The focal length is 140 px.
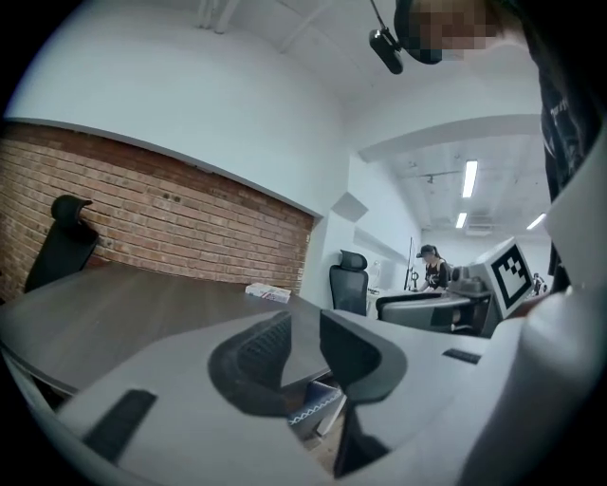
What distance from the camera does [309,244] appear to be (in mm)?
1282

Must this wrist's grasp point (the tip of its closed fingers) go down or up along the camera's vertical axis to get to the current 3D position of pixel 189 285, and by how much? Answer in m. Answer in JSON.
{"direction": "down", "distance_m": 0.166}

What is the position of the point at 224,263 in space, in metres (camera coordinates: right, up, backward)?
(-0.516, -0.136, -0.843)

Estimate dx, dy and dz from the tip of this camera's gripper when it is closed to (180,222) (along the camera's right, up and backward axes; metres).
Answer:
(-0.721, 0.167, -0.558)

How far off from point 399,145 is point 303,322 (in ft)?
5.17

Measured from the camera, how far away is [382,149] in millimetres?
1122

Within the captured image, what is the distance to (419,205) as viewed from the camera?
328.8 centimetres

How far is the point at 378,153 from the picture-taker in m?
1.18

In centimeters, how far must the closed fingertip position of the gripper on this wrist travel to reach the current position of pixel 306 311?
66.5

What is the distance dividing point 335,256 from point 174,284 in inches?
45.16

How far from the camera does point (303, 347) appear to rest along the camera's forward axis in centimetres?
38.0

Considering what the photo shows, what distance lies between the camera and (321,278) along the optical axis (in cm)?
114.5

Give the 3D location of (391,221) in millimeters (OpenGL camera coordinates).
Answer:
(1509, 362, -2259)

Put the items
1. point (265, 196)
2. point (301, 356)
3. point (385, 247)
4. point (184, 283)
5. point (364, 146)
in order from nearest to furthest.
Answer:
point (301, 356) → point (184, 283) → point (265, 196) → point (364, 146) → point (385, 247)

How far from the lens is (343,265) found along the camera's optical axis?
1121mm

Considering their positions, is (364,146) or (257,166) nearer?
(257,166)

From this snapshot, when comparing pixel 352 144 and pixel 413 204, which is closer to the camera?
pixel 352 144

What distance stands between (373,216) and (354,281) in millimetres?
1043

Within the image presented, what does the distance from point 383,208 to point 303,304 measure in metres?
1.99

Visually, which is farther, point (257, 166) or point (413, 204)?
point (413, 204)

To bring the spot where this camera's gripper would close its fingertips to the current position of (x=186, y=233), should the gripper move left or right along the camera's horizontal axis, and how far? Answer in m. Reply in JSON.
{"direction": "left", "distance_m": 0.696}

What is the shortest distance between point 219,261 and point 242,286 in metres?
0.21

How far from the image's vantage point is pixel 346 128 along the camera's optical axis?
138.9 centimetres

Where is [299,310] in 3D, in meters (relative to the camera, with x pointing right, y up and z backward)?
(-0.028, -0.353, -0.693)

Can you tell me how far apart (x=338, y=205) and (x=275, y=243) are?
613 mm

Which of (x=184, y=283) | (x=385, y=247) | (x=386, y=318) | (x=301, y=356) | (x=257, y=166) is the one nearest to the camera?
(x=386, y=318)

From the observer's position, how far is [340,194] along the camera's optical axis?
1116mm
